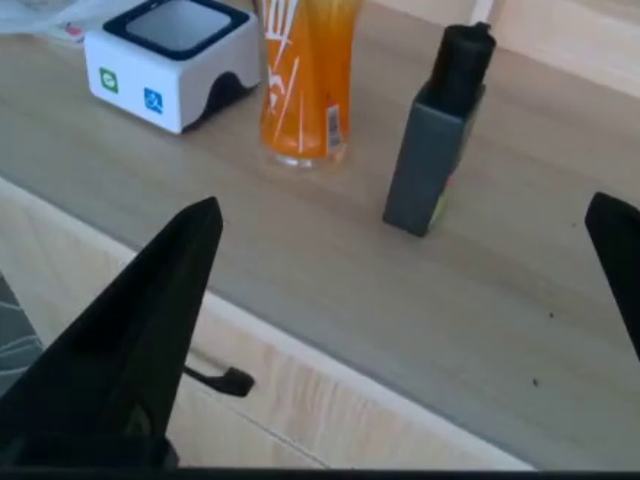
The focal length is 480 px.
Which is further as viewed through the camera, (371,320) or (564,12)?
(564,12)

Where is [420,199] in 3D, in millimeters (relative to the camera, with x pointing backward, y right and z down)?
(-305, 65, -26)

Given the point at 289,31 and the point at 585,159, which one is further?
the point at 585,159

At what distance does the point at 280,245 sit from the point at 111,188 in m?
0.12

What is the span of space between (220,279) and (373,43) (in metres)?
0.31

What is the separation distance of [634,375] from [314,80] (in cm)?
28.2

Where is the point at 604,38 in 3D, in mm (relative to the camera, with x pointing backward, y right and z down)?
(-524, 336, -238)

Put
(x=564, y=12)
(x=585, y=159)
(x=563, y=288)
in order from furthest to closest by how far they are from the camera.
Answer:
1. (x=564, y=12)
2. (x=585, y=159)
3. (x=563, y=288)

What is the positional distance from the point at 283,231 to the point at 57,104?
0.21m

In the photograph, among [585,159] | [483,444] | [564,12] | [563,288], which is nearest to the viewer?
[483,444]

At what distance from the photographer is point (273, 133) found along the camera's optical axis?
14.02 inches

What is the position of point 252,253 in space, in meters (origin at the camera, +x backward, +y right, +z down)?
(-0.308, -0.041, 0.008)

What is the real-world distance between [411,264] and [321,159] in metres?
0.11

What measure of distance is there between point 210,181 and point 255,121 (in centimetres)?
7.4

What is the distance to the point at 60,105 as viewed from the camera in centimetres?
37.7

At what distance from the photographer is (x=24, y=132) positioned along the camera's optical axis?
1.174ft

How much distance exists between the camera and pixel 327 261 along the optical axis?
30.8 cm

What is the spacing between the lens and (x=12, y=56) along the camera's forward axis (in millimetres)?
411

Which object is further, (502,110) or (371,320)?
(502,110)

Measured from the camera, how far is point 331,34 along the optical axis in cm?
30.5

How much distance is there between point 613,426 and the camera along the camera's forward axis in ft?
0.85

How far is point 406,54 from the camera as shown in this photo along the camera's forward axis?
472 millimetres

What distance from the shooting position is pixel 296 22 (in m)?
0.30
